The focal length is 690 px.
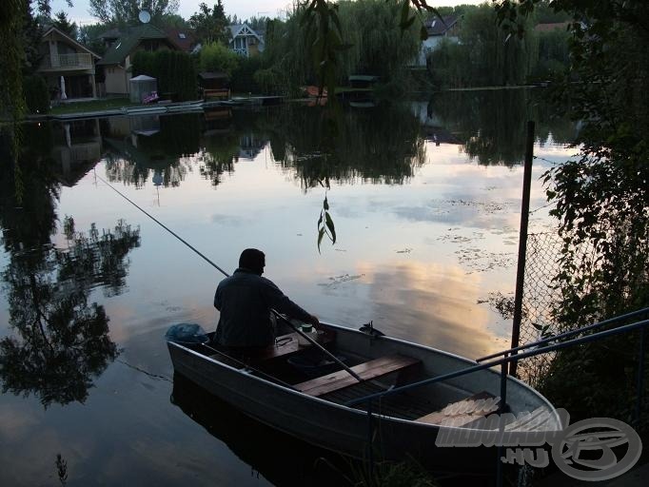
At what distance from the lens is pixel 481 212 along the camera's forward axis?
15.9 metres

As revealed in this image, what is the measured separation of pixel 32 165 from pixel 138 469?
22036mm

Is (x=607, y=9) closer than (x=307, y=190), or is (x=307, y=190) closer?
(x=607, y=9)

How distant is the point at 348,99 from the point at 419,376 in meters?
55.1

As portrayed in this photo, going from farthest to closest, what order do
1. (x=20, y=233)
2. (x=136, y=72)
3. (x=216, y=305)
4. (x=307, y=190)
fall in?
(x=136, y=72)
(x=307, y=190)
(x=20, y=233)
(x=216, y=305)

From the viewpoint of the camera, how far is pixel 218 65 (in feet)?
206

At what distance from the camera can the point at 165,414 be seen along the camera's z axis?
7.41 metres

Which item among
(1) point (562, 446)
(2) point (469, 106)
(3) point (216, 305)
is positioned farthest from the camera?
(2) point (469, 106)

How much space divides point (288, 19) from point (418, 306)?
31756mm

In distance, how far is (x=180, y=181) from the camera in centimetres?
2188

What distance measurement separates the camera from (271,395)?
251 inches

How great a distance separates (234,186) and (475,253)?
9990mm

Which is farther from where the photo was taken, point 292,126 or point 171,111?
point 171,111

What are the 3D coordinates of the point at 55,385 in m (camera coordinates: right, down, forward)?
(-3.22, 1.70, 8.23)

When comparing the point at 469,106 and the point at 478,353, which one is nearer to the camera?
the point at 478,353

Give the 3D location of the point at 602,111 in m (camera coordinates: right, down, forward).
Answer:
(2.50, -1.18, 6.17)

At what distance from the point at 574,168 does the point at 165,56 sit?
52494 millimetres

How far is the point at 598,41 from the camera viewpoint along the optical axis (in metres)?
5.94

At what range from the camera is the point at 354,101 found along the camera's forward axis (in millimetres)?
58375

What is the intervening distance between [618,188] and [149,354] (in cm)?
585

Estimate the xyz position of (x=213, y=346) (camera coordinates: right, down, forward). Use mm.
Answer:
(-1211, 1128, 7512)

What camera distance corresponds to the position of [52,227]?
51.8 ft

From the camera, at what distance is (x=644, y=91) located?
582 centimetres
